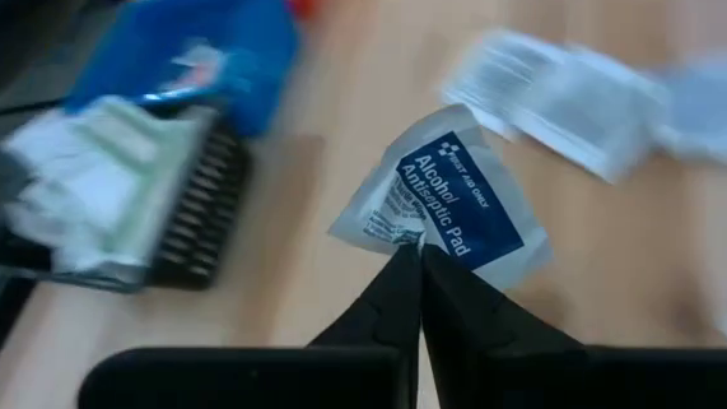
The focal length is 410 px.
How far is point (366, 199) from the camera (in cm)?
10.2
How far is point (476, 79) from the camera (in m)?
0.223
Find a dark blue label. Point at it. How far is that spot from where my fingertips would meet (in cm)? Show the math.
Where the fingertips would meet: pixel (421, 267), depth: about 11.0 cm
Dark blue label: pixel (441, 176), depth: about 10.4 cm
Ahead = object depth - fingertip depth = 10.4 - 11.0 = -0.6 cm
Right of the fingertips: about 0.4 cm
Down from the fingertips: about -2.4 cm
Straight-line distance = sqrt(ahead^2 + right^2 + down^2) = sqrt((-0.6)^2 + 0.4^2 + (-2.4)^2) = 2.5 cm
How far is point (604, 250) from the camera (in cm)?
15.9
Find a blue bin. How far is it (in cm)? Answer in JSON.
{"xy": [200, 40], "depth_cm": 33.9}
